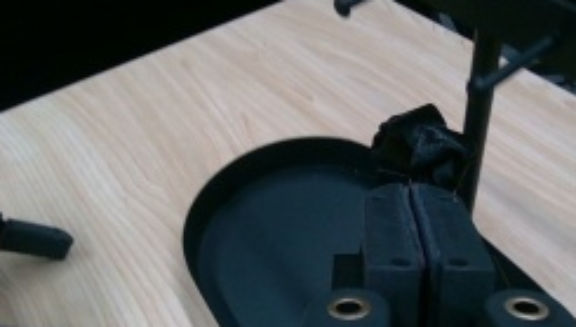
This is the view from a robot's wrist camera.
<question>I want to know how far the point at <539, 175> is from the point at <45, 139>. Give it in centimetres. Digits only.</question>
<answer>40.9</answer>
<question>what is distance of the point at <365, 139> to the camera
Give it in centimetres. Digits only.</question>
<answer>41.7</answer>
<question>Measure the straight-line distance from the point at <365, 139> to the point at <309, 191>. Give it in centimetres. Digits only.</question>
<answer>7.3</answer>
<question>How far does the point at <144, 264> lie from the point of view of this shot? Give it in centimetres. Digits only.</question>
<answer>35.7</answer>
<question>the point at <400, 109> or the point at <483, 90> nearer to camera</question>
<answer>point at <483, 90></answer>
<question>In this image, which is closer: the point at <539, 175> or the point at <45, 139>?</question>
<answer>point at <539, 175></answer>
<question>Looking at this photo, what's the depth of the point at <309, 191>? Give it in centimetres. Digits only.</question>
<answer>37.9</answer>
